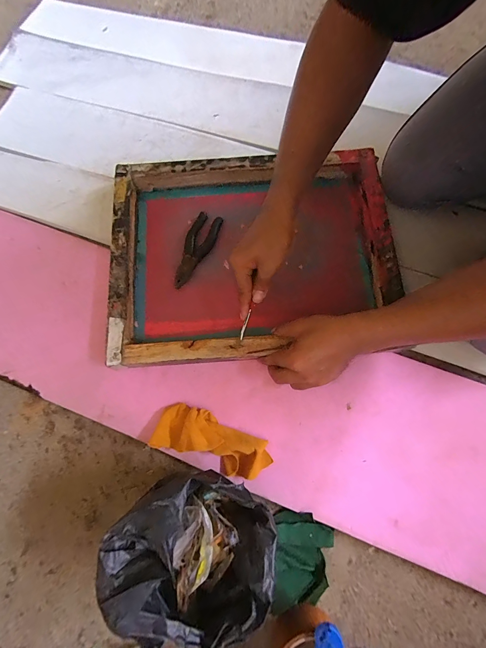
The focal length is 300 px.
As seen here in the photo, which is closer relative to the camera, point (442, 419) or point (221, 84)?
point (442, 419)

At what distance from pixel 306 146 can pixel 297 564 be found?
0.553m

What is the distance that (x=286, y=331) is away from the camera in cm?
43.0

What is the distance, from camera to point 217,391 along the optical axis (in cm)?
47.1

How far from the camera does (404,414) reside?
1.509 feet

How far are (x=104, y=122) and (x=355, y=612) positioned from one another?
920mm

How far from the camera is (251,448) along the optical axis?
1.409ft

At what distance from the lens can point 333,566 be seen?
1.358ft

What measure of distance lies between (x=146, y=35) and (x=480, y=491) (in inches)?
40.75

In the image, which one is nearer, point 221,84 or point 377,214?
point 377,214

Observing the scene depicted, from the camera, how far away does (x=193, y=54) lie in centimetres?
61.7

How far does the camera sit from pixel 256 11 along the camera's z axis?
685 millimetres

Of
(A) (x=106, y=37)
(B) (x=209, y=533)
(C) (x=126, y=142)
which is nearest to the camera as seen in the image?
(B) (x=209, y=533)

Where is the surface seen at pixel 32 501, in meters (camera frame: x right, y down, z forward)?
(-0.313, 0.264, 0.445)

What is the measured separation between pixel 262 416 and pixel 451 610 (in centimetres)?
35.3

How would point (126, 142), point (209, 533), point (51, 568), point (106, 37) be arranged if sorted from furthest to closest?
point (106, 37) > point (126, 142) > point (51, 568) > point (209, 533)

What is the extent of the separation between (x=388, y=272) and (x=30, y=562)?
0.679 metres

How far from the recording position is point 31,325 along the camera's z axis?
50.6 cm

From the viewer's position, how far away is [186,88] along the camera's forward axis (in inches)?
24.16

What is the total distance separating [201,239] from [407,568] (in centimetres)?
58.5

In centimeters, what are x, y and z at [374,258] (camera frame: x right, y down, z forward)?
(21.6, -10.8, 49.0)

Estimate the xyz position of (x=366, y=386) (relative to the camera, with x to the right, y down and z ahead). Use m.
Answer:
(0.194, 0.098, 0.467)

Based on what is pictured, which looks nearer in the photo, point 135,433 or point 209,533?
point 209,533
